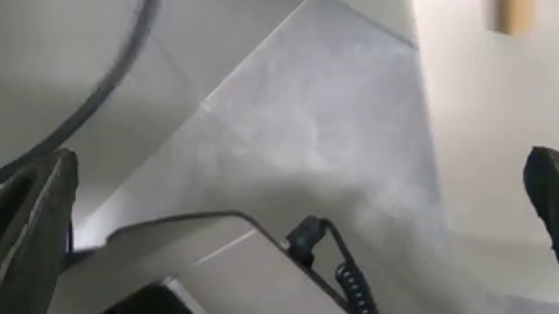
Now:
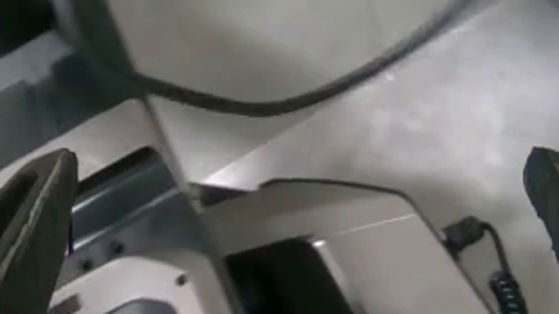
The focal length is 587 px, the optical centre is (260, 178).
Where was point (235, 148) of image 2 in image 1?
[84, 209]
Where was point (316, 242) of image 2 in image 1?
[169, 282]
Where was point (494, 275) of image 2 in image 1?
[339, 268]
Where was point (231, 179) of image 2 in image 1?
[92, 233]
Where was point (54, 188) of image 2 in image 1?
on the gripper
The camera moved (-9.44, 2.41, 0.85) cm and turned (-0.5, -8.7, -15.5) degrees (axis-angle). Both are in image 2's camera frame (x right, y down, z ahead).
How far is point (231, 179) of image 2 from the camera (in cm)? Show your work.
Same point in image 1: (92, 233)
Lens distortion: small
With the camera's turn undone = (92, 233) rotated by (0.5, 8.7, 15.5) degrees = (177, 193)
Parallax in x = 177 - 231 = -54 px
Pixels from centre = 177 - 260 = -83 px
Depth = (focal length * move right - pixels from centre * move ahead) / parallax = (587 * (-9.44) - (-83) * 0.85) / (-54) = (-5541.28 - (-70.55)) / (-54) = -5470.73 / (-54) = 101.3 cm
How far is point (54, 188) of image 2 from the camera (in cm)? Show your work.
Same point in image 1: it moves with the camera, so can't triangulate
Depth ~ 11.8 cm
